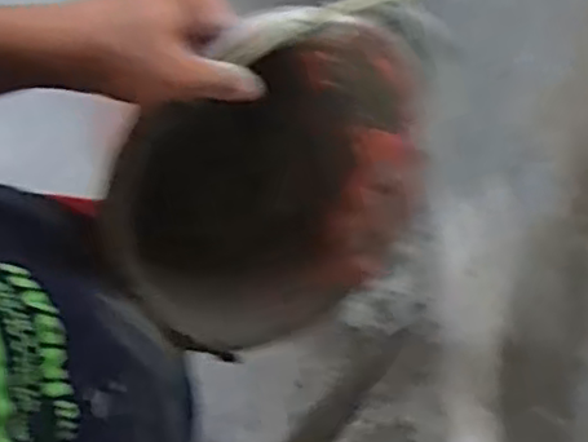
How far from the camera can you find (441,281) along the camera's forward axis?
1516mm

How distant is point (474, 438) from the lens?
4.658 feet

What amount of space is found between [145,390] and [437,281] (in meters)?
1.080

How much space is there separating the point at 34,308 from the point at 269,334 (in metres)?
0.290

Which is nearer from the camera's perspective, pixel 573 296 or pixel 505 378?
pixel 573 296

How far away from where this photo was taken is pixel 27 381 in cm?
40.6

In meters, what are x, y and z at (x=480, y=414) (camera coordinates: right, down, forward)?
(0.331, 0.344, 1.422)

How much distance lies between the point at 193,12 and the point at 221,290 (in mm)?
278

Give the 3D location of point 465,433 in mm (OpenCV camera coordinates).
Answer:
(305, 378, 1420)

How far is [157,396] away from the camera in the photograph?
0.515 meters

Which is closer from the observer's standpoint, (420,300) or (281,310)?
(281,310)

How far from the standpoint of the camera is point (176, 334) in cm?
64.4

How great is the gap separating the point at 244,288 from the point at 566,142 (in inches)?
15.22

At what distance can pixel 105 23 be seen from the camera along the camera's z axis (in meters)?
0.474

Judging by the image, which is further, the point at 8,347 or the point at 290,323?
the point at 290,323

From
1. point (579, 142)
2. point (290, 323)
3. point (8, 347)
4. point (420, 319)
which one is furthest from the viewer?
point (420, 319)

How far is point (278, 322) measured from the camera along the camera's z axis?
693 mm

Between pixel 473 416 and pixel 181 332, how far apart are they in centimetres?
91.4

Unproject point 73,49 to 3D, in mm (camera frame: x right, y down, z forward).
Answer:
(-133, -103, 475)

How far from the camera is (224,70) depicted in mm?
506

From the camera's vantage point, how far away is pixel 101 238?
63.9 cm

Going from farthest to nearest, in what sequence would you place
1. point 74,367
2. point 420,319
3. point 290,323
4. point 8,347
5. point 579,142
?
1. point 420,319
2. point 579,142
3. point 290,323
4. point 74,367
5. point 8,347

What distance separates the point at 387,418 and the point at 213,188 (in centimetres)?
86.1
